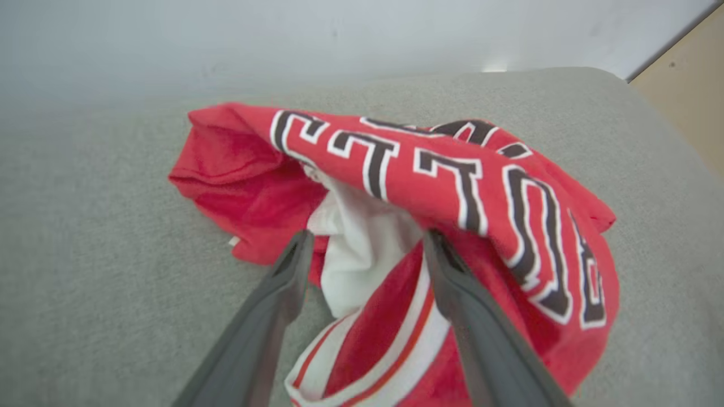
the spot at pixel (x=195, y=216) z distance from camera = 166 mm
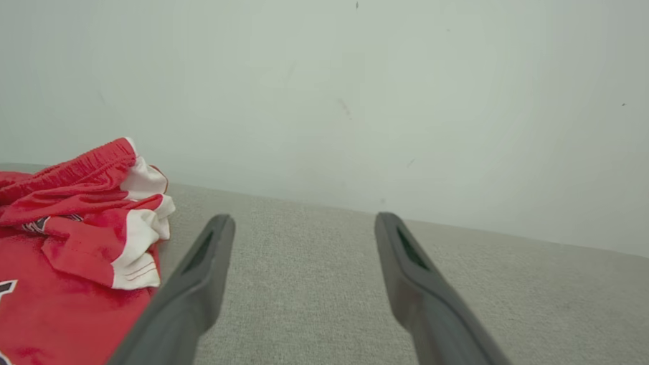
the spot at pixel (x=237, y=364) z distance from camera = 205 mm
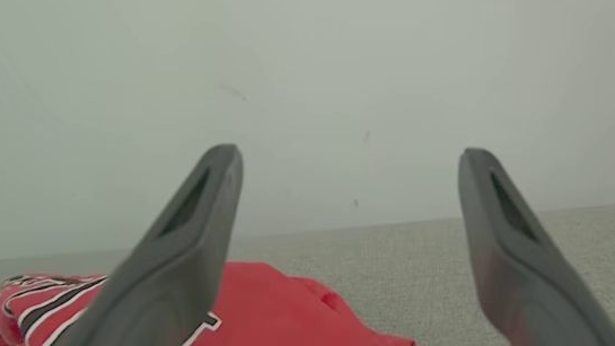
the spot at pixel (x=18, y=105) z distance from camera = 659 mm
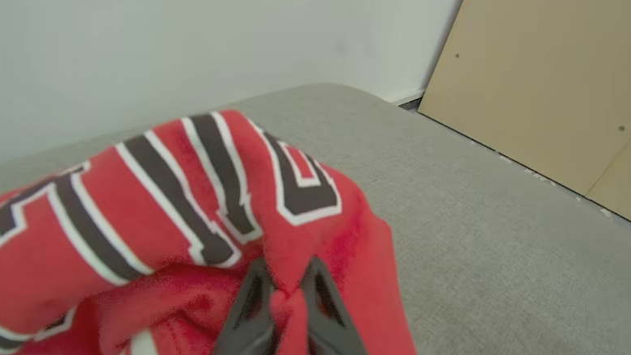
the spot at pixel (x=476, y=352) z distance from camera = 233 mm
